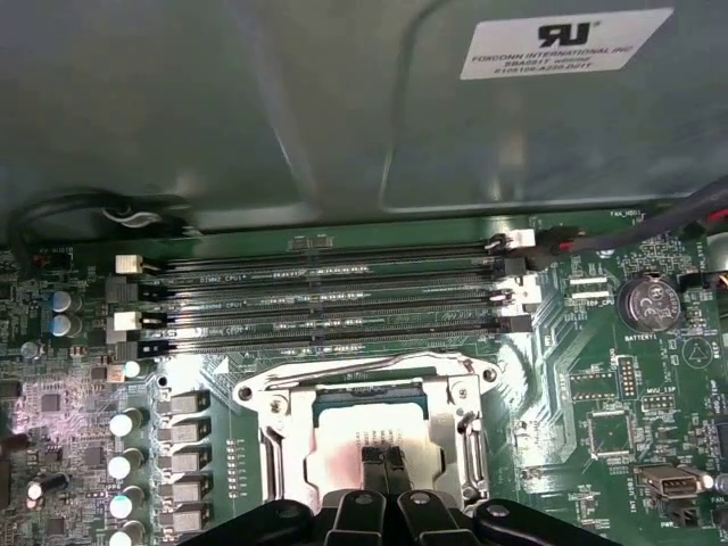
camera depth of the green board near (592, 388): 6.8 in
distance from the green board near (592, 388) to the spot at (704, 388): 1.8 in
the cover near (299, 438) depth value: 6.4 in
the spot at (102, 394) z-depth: 6.7 in
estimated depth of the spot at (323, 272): 6.9 in
